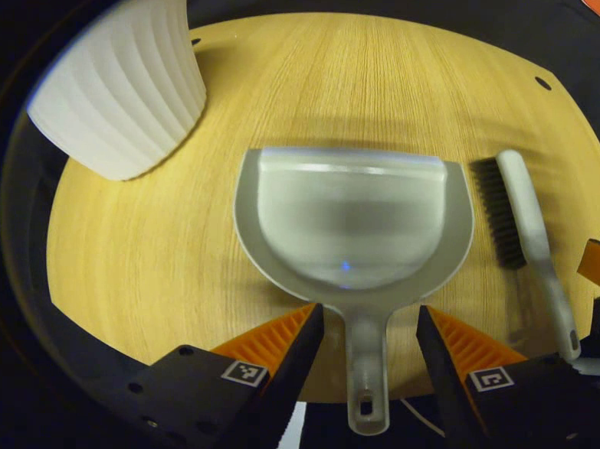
* **camera-to-surface at 279,131 distance (centimeters):** 21.4
* **nearest to cam (the surface at 336,258|the surface at 429,310):** surface at 429,310
* **farther of the surface at 294,131 and the surface at 372,281:** surface at 294,131
* **less depth (the surface at 352,137 vs the surface at 549,357):** surface at 549,357
